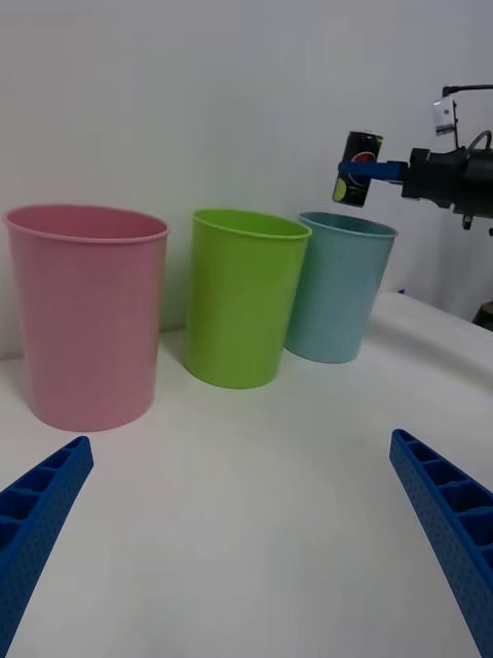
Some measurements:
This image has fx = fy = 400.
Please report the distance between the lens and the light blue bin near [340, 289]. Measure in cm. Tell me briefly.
Maybe 57.3 cm.
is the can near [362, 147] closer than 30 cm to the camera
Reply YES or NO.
NO
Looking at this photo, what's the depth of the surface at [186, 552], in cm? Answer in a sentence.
Its depth is about 32.6 cm.
